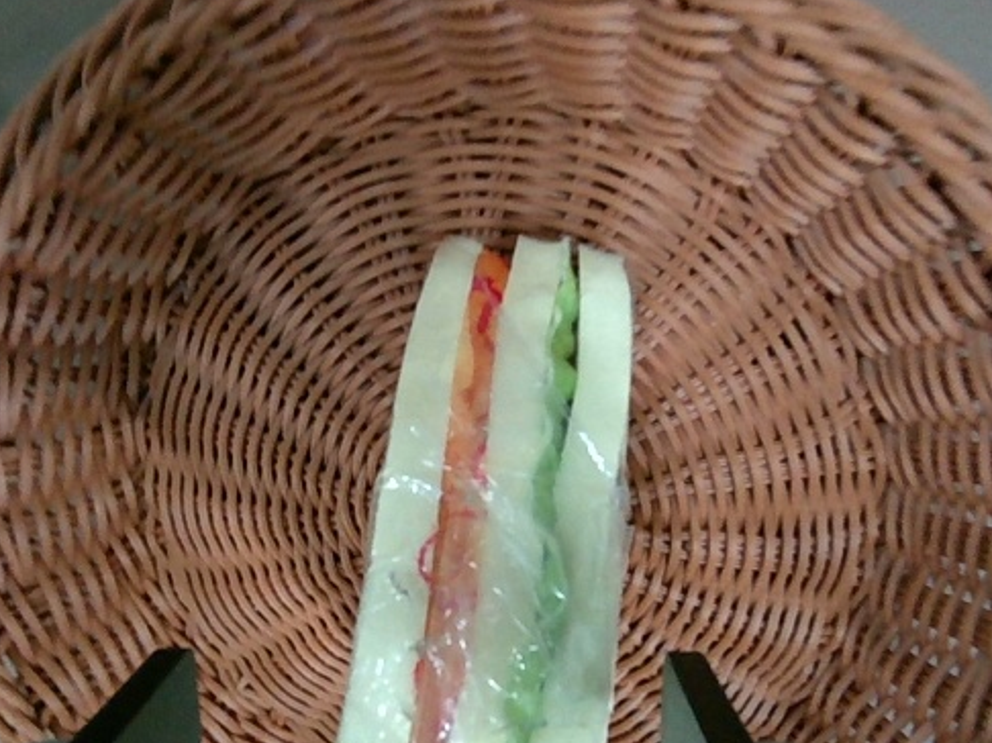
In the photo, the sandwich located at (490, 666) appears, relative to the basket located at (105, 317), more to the right.
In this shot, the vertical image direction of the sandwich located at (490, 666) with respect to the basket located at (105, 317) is down.
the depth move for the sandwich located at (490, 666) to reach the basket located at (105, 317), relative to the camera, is farther
